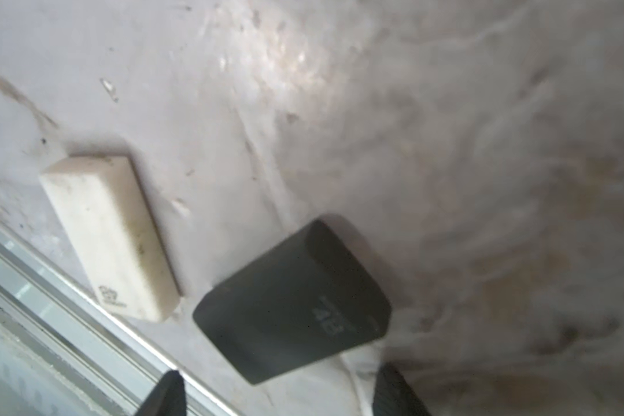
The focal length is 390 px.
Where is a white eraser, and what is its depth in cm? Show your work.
Pixel: (91, 187)
Endpoints: (78, 157), (158, 321)
Span in pixels = √((158 - 78)² + (321 - 157)²) = 182 px
Physical span ≈ 4.6 cm
Distance from the camera = focal length × physical span / span in pixels = 390 × 4.6 / 182 = 9.9 cm
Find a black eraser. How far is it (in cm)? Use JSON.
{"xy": [303, 305], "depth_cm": 8.2}
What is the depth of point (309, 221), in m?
0.084
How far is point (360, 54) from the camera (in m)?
0.064
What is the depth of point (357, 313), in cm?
7.7
